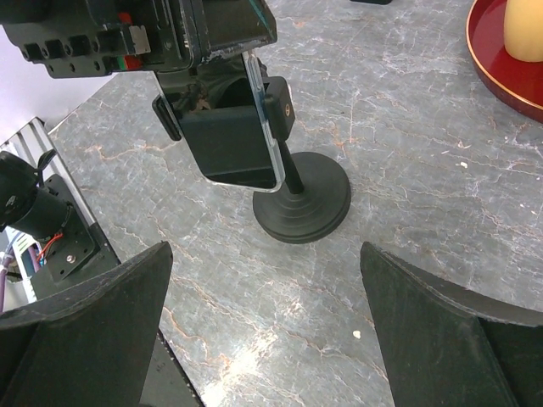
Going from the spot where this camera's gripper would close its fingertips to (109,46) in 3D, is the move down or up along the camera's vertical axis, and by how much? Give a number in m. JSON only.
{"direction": "up", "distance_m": 0.077}

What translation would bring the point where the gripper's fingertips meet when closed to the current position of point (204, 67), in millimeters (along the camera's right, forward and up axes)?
(-35, 37, 98)

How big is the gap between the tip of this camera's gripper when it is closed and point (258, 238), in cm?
22.8

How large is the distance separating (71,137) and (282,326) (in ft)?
1.70

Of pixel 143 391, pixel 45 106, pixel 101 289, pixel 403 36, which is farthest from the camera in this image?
pixel 45 106

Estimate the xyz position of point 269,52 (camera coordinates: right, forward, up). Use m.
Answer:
(-0.001, 0.524, 0.240)

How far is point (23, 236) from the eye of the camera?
1.666ft

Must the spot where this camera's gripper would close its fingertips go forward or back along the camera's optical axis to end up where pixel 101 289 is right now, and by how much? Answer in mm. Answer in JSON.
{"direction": "back", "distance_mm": 56}

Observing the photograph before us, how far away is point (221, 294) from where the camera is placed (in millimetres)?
359

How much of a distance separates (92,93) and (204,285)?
1.797ft

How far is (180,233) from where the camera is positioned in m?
0.41

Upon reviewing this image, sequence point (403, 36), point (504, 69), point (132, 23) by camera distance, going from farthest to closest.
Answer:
1. point (403, 36)
2. point (504, 69)
3. point (132, 23)

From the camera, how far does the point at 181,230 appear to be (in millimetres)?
417

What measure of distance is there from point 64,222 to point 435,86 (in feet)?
1.72

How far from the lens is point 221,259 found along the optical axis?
379 millimetres

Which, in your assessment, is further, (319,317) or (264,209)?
(264,209)

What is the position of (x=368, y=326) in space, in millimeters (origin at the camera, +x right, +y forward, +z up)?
(89, 298, -111)

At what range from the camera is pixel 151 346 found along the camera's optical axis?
0.12m

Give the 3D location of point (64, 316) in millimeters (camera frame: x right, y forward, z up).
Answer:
(-46, 73, -25)

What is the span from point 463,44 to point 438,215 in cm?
24.1

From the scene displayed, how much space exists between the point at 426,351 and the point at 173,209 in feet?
1.28

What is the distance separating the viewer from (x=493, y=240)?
0.977ft

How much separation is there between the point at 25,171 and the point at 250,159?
1.148 feet

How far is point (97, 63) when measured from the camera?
0.424 feet

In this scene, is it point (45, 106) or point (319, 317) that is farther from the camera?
point (45, 106)

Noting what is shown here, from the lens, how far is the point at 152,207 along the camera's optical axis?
45.0cm

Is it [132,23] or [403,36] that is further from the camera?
[403,36]
